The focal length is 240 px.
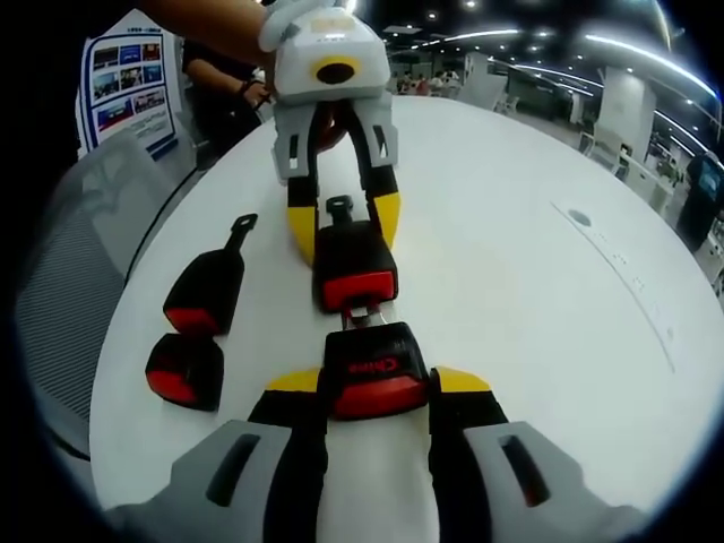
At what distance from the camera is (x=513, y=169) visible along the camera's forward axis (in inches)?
13.73

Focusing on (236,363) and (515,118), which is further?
(515,118)

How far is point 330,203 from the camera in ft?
0.826

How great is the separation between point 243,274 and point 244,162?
376 mm

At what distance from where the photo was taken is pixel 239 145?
59.6 centimetres

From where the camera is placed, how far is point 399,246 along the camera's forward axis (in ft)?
0.669

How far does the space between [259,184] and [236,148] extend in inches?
15.72

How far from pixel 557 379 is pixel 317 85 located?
24.3 centimetres

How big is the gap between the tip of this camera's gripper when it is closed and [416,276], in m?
0.082

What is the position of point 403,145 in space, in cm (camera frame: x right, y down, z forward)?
(6.6, -23.8, 41.8)

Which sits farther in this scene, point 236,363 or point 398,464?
point 236,363

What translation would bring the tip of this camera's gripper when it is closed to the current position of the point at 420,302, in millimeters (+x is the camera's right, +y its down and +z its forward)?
(31, -38, 35)

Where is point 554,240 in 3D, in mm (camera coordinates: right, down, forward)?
(204, -31, 205)

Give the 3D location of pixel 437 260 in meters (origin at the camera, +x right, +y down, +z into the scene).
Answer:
(0.055, -0.006, 0.189)

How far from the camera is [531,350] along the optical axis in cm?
12.5

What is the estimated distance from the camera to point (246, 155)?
479 mm

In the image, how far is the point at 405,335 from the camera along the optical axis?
0.122 metres

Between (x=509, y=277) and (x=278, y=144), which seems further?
(x=509, y=277)

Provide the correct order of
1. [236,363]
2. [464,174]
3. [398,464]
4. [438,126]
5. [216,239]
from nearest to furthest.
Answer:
[398,464] → [236,363] → [216,239] → [464,174] → [438,126]

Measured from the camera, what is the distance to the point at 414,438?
98mm

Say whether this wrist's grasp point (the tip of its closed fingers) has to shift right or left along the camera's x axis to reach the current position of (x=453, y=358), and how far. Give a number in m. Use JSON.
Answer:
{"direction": "right", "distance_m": 0.046}

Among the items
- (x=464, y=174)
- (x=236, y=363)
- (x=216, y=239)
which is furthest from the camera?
(x=464, y=174)

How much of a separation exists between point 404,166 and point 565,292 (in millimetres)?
278

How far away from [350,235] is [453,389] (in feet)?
0.406

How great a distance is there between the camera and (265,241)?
0.717 feet

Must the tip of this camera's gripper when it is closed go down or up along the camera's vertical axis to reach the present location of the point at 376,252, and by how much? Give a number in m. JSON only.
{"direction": "up", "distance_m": 0.072}

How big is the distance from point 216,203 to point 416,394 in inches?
14.10
